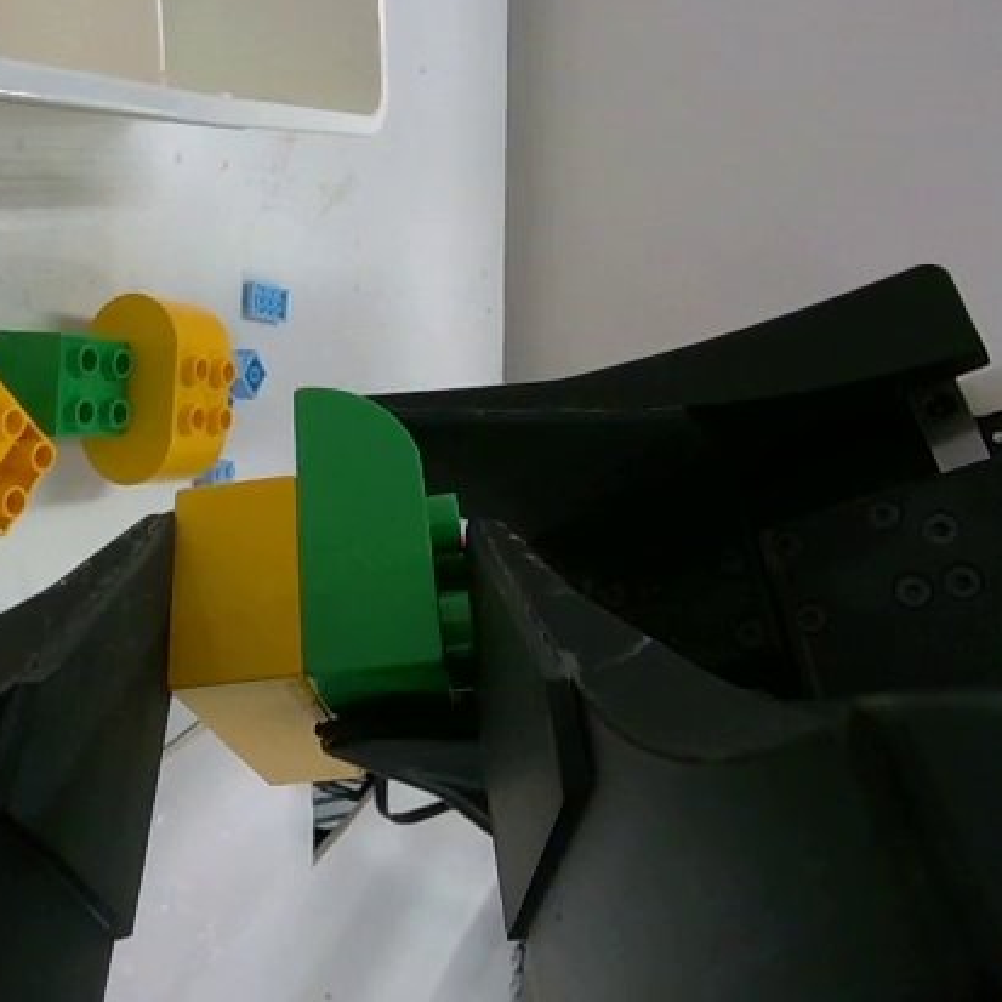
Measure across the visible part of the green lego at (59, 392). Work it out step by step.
True size ≈ 3.0 cm
Edges: (58, 435), (62, 336)
Apparent size = √((62 - 58)² + (435 - 336)²) = 99 px
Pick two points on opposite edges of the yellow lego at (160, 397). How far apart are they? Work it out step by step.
True size ≈ 5.7 cm
Edges: (154, 479), (168, 302)
Apparent size = √((168 - 154)² + (479 - 302)²) = 178 px
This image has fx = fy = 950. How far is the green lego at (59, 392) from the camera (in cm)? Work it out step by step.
Depth = focal length · true size / apparent size = 950 · 3.0 / 99 = 28.8 cm
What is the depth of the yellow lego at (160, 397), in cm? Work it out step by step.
Depth = focal length · true size / apparent size = 950 · 5.7 / 178 = 30.4 cm
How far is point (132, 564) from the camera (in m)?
0.118
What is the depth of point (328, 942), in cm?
55.1
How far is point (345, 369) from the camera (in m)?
0.520
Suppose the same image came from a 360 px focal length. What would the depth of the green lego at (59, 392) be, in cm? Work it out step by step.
Depth = focal length · true size / apparent size = 360 · 3.0 / 99 = 10.9 cm
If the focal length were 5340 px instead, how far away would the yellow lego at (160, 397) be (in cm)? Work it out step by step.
Depth = focal length · true size / apparent size = 5340 · 5.7 / 178 = 171.0 cm
